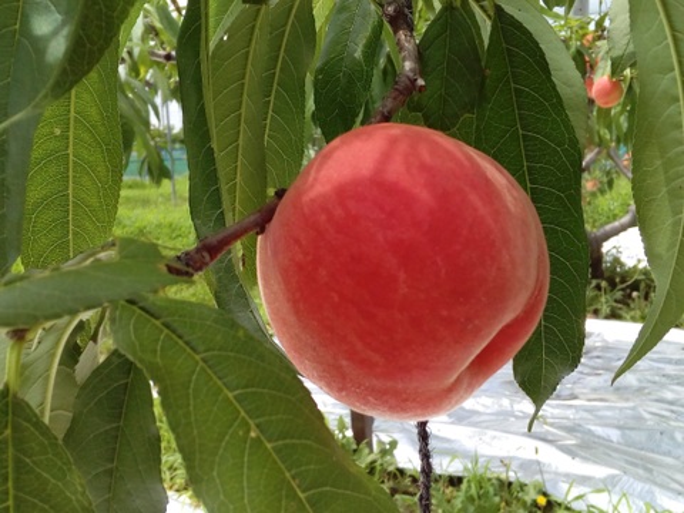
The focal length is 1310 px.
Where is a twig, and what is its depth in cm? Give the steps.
Location: (223, 240)
Opposite edges: (173, 274), (284, 194)
Apparent span = √((284 − 173)² + (274 − 194)²) = 137 px
Real span ≈ 3.6 cm
Distance from the camera = focal length × real span ÷ apparent span = 1310 × 3.6 ÷ 137 = 34.4 cm
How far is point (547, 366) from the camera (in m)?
0.43
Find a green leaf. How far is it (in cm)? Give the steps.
Location: (550, 187)
Opposite edges: (502, 7), (533, 418)
Apparent span = √((533 − 502)² + (418 − 7)²) = 412 px
Real span ≈ 13.6 cm
Distance from the camera = focal length × real span ÷ apparent span = 1310 × 13.6 ÷ 412 = 43.2 cm
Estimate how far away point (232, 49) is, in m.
0.42
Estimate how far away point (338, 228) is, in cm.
33.7
